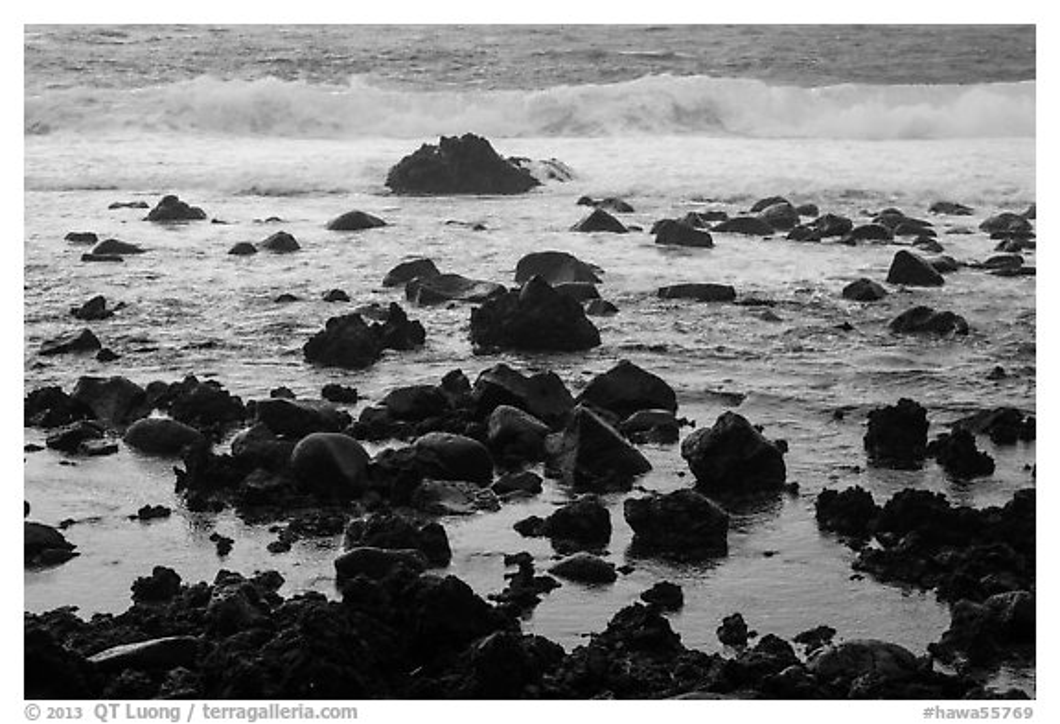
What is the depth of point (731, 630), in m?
8.54
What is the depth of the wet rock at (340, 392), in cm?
1319.5
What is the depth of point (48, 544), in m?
9.84
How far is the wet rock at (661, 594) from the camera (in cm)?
898.4
